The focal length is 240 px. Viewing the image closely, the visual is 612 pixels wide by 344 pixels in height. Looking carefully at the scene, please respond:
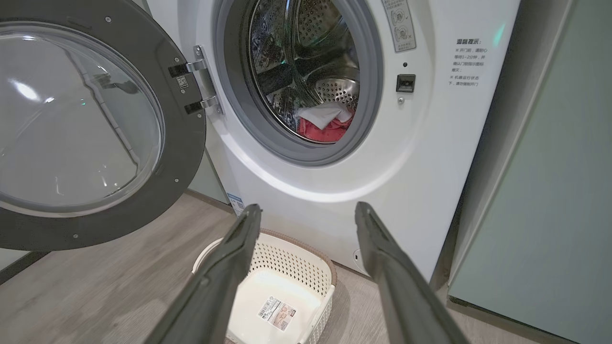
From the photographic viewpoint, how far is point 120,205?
45.3 cm

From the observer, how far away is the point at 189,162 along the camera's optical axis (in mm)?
520

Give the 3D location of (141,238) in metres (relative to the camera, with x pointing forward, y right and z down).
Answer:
(0.842, -0.604, 0.239)

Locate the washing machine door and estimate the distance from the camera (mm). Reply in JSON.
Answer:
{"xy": [81, 124], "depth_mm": 371}

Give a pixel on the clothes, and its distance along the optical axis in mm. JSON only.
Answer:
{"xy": [322, 123], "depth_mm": 551}

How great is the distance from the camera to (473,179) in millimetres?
362

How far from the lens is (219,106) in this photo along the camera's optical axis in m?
0.522

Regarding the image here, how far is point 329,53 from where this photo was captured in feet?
2.206

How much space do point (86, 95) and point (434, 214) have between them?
0.588m

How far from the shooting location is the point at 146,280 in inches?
27.17

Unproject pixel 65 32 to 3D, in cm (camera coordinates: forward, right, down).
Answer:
(30.5, -34.1, -20.2)

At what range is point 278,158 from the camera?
52.5cm

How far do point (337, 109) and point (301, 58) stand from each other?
0.797 ft

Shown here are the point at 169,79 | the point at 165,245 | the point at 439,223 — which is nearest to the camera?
the point at 439,223

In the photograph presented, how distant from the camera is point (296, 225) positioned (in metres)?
0.610

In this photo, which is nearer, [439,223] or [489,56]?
[489,56]

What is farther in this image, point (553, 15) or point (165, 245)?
point (165, 245)

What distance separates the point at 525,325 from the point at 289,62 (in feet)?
2.777

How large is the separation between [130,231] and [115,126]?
0.742 feet
